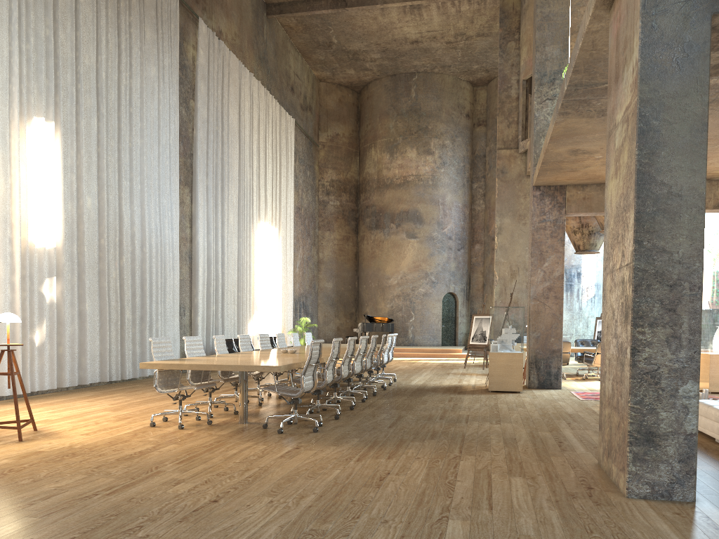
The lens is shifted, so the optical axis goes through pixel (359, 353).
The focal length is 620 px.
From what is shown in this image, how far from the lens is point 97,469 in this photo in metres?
4.98

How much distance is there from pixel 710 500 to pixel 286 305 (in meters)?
18.6

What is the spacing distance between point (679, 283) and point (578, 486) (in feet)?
5.30

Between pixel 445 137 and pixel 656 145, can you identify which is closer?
pixel 656 145

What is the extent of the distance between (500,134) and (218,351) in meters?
13.3

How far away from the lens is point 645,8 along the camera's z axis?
4.14 metres

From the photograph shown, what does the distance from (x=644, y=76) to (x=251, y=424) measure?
207 inches

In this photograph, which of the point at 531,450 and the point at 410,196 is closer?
the point at 531,450

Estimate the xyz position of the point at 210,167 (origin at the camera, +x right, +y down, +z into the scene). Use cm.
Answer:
(-381, -474, 1577)

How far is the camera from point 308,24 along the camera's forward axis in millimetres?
21340

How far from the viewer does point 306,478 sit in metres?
4.75

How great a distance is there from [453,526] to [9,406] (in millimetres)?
7427

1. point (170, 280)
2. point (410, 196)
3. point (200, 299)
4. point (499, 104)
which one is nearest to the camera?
point (170, 280)

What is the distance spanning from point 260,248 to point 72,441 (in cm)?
1375

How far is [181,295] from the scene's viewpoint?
14.8 meters

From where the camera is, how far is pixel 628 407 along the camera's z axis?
4.28m

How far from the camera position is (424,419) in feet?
25.7

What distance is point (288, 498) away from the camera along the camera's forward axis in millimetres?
4209

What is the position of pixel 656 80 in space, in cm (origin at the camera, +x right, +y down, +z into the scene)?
(200, -183, 415)

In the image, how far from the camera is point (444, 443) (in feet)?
20.4

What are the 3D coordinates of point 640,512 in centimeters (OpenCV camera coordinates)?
(180, 103, 396)

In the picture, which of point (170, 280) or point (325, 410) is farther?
point (170, 280)

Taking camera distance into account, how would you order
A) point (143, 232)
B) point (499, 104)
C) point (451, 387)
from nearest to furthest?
point (451, 387) < point (143, 232) < point (499, 104)
